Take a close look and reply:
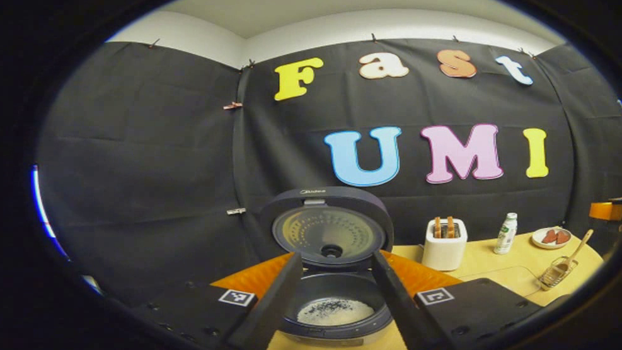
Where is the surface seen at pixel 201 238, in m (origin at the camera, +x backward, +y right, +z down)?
(-0.840, -0.548, 0.349)

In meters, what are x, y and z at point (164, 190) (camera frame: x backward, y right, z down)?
(-0.713, -0.654, 0.079)

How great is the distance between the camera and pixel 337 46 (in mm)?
819

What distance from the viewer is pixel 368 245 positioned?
34.6 cm

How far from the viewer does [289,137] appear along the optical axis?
3.121 ft

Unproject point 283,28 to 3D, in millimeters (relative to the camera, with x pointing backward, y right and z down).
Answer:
(-1001, -229, -1105)

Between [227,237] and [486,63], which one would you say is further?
[227,237]

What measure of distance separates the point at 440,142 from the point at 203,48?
1477 mm

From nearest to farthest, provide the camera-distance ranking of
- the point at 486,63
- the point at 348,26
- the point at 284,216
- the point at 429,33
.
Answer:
the point at 284,216
the point at 486,63
the point at 429,33
the point at 348,26

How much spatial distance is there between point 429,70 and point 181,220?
52.20 inches

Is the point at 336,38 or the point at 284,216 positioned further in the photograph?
the point at 336,38

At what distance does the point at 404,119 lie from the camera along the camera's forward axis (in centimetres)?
72.6

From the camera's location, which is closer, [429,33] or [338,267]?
[338,267]

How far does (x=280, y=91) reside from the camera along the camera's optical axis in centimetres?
95.8

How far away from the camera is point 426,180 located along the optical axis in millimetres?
698

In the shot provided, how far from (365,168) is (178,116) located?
3.004 ft

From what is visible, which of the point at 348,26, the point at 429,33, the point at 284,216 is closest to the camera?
the point at 284,216

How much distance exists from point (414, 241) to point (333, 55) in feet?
3.489

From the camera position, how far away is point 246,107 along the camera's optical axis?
1047 mm

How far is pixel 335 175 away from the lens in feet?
2.866

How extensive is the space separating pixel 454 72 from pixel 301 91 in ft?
2.374

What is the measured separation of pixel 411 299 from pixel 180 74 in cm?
118.4

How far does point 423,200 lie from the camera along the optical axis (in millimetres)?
706
